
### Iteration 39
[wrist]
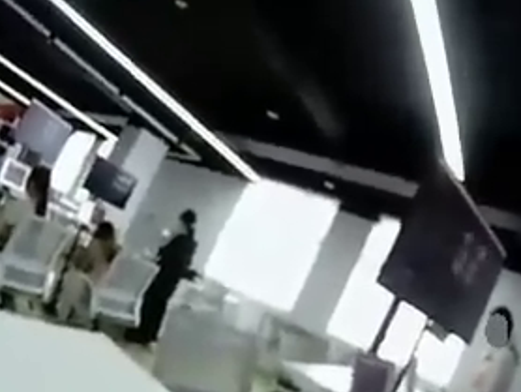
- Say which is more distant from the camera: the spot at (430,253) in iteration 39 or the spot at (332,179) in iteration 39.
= spot at (332,179) in iteration 39

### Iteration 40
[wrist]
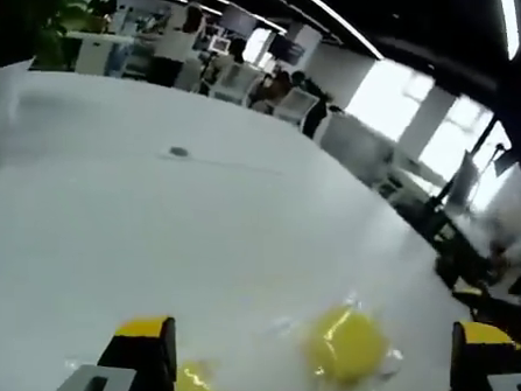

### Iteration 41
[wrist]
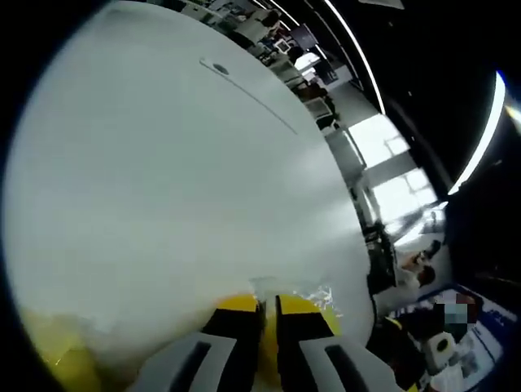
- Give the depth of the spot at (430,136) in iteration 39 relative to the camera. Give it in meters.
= 3.22
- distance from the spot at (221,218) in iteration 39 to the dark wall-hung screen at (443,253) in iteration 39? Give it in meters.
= 5.18
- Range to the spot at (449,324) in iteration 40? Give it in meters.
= 0.33
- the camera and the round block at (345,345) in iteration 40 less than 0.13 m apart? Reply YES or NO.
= NO
